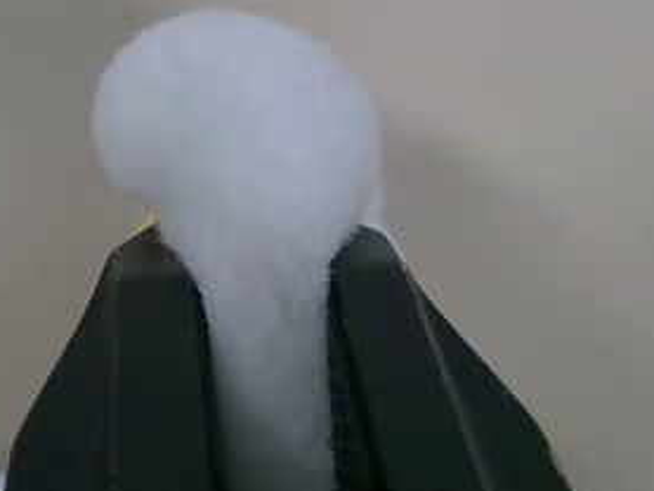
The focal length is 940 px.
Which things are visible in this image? The image contains two dark gripper fingers, a soft white fluffy object, and a plain greyish-beige surface.
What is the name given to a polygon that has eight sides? An octagon
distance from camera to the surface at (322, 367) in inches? approx. 2.8 inches
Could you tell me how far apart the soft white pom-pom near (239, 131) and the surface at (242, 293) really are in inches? approx. 0.5 inches
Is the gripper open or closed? Partly open, around an object
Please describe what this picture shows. A fluffy white object with a rounded end is positioned between two dark gripper fingers against a plain, greyish-beige background.
